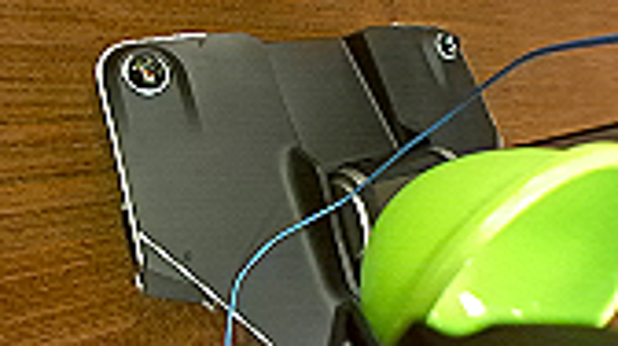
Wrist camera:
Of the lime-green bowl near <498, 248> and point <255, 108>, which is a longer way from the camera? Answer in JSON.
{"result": "point <255, 108>"}

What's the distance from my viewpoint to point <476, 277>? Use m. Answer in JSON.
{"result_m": 0.157}

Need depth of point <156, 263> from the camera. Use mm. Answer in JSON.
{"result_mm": 385}

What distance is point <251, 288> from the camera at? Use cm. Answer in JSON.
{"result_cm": 40.1}

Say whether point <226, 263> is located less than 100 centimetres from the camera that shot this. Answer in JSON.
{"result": true}

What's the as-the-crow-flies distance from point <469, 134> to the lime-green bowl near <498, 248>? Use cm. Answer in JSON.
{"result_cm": 53.1}

